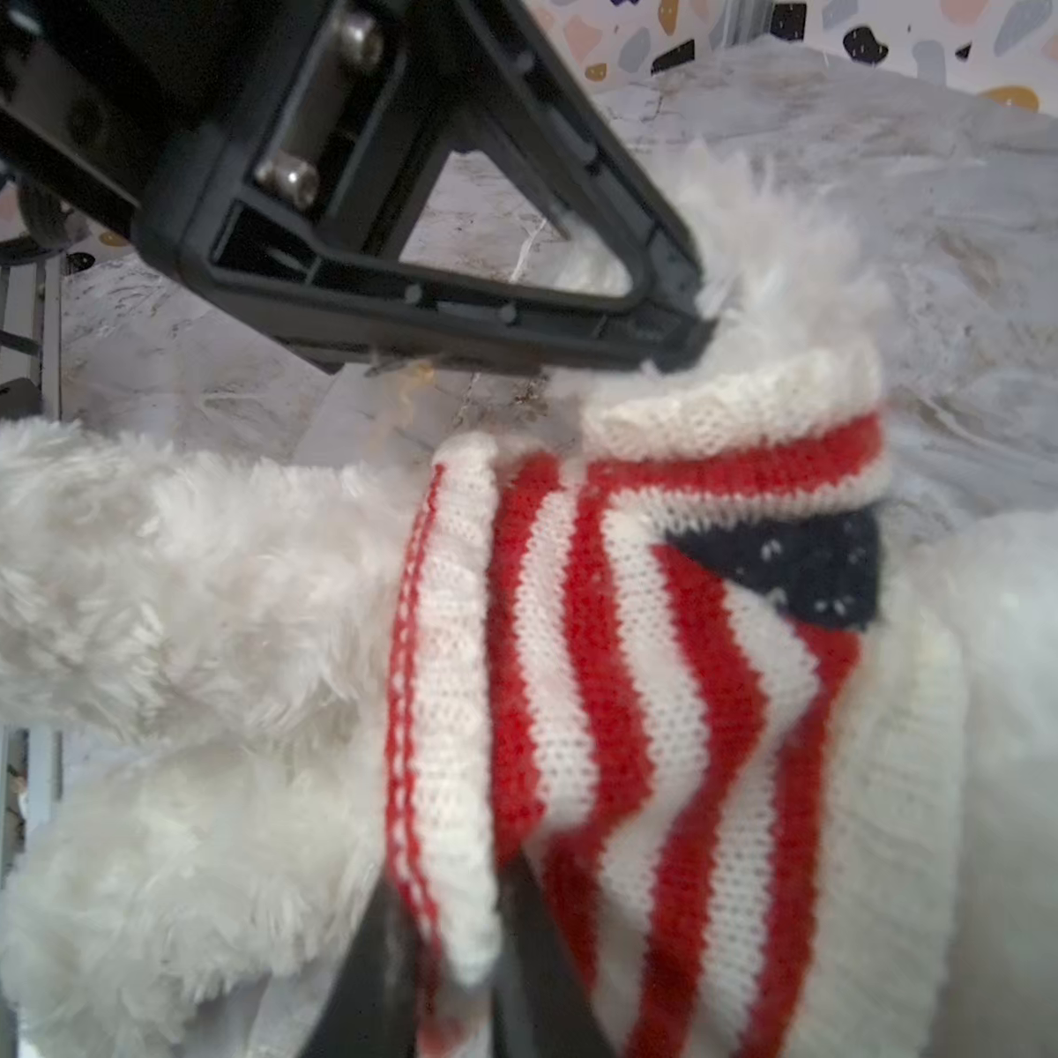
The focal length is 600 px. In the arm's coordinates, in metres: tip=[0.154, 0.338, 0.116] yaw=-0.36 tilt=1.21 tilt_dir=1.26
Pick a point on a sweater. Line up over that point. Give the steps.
Sweater: at (674, 640)
Spot straight below the gripper: (448, 862)
Gap right in the picture ≈ 0.037 m
Gap up in the picture ≈ 0.020 m
Picture right, in the arm's axes = (cos(yaw), sin(yaw)) = (cos(-0.36), sin(-0.36)) = (0.936, -0.352)
Picture up, in the arm's axes = (-sin(yaw), cos(yaw)) = (0.352, 0.936)
Move = gap right · picture right + gap up · picture up = 0.037 · (0.936, -0.352) + 0.020 · (0.352, 0.936) = (0.042, 0.006) m
Goal = tip + move = (0.154, 0.338) + (0.042, 0.006) = (0.196, 0.344) m
Length of the move = √(0.042² + 0.006²) = 0.042 m
Lined up to begin with (within 0.02 m)? 0.042 ≥ 0.02, so no
